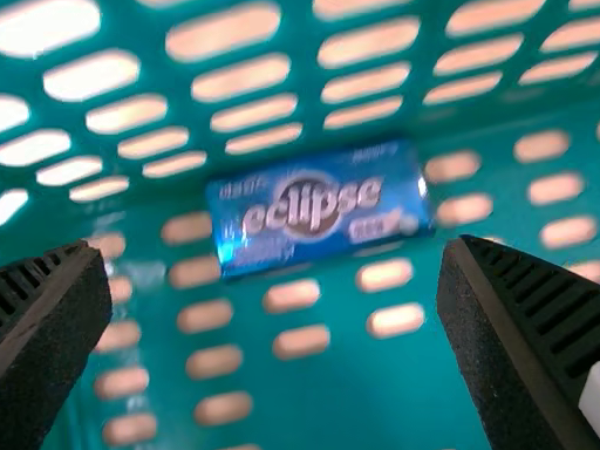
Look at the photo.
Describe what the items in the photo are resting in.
A teal plastic basket with oval holes
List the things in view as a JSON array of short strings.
["blue gum pack", "teal perforated basket", "left gripper finger", "right gripper finger"]
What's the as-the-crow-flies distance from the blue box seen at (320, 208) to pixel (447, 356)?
76 mm
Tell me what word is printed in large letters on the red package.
The package is blue, not red, and the large word on it is "eclipse".
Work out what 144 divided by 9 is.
16
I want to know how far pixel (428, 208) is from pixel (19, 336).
124 mm
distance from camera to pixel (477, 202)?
180 mm
